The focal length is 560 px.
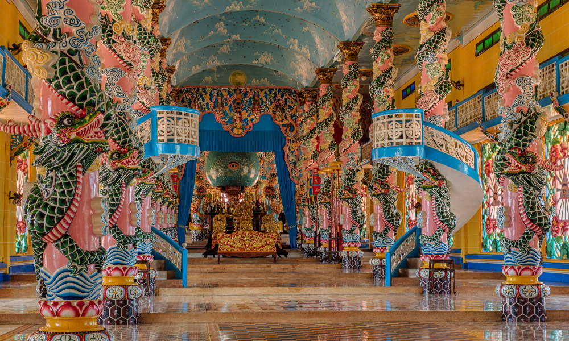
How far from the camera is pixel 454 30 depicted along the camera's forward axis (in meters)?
15.6

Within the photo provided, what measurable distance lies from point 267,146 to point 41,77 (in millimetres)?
18600

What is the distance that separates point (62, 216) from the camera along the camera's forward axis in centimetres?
356

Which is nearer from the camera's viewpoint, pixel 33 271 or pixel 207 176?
pixel 33 271

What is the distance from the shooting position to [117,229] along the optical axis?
19.1 ft

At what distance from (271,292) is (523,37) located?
598 centimetres

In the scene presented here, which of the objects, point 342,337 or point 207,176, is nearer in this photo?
point 342,337

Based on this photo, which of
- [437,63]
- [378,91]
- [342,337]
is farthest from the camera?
[378,91]

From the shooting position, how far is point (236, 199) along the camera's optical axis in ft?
87.6

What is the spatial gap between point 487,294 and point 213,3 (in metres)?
11.5

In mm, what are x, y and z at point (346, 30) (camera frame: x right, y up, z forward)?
(1721, 3909, 15719)

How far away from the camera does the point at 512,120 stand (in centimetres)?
673

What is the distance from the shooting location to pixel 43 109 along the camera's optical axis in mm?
3645

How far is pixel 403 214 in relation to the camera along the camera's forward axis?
21.0 meters

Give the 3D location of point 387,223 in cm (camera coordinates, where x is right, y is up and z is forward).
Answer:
(220, -114, 1208)

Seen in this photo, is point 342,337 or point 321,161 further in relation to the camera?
point 321,161

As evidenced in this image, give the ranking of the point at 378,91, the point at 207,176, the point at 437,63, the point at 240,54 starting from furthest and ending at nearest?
the point at 207,176
the point at 240,54
the point at 378,91
the point at 437,63

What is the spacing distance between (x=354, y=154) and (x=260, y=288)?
4.55 metres

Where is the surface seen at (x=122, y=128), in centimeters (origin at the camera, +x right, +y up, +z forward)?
(-131, 34, 454)

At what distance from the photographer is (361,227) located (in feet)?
44.4

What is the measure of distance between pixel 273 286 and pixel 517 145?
17.6 ft

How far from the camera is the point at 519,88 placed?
22.1 feet

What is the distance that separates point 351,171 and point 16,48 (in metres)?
8.05
